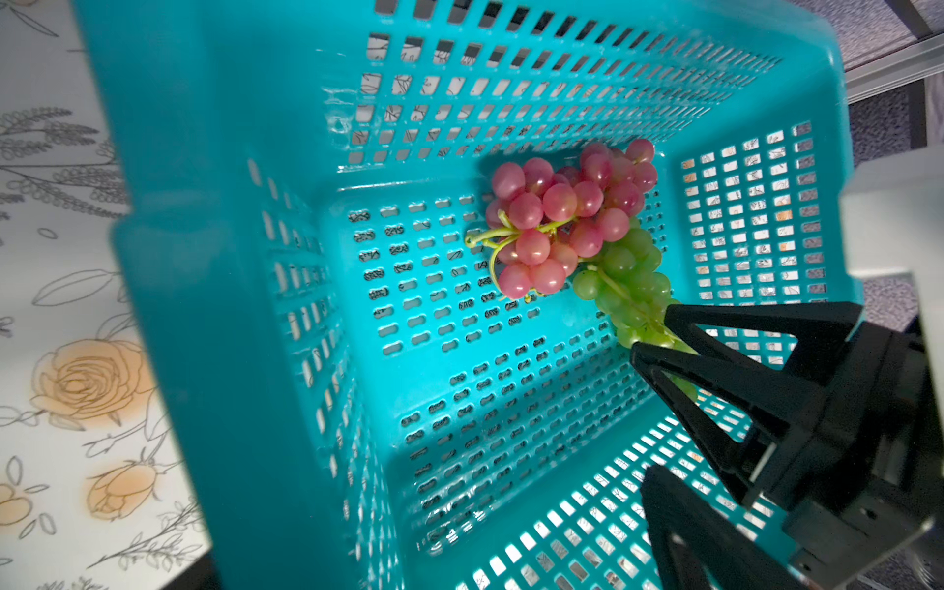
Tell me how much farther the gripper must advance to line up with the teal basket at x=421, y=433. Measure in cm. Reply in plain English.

The approach depth from the fingertips to the teal basket at x=421, y=433 is about 6.4 centimeters.

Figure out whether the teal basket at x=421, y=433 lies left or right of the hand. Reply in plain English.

Relative to the gripper, the teal basket at x=421, y=433 is on the left.

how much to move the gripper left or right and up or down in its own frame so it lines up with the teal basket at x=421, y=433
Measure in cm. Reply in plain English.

The sideways and vertical offset from the gripper's axis to the teal basket at x=421, y=433 is 3.0 centimeters left and 5.5 centimeters down.

